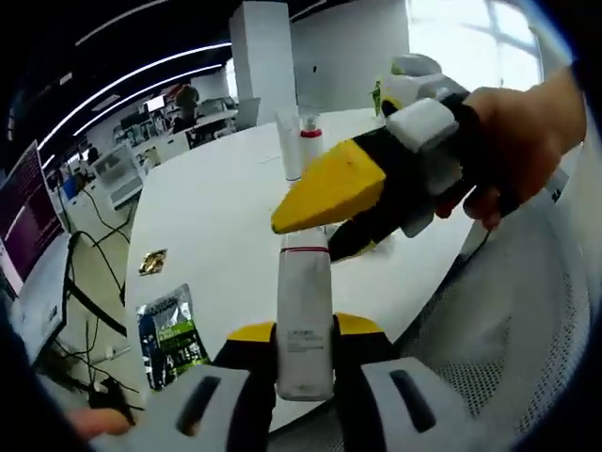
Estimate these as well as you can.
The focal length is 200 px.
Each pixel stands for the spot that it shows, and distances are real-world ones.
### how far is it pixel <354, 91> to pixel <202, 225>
Approx. 298 cm

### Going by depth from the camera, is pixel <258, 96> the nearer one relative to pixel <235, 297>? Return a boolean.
False

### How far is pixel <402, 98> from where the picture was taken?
Approx. 12 cm

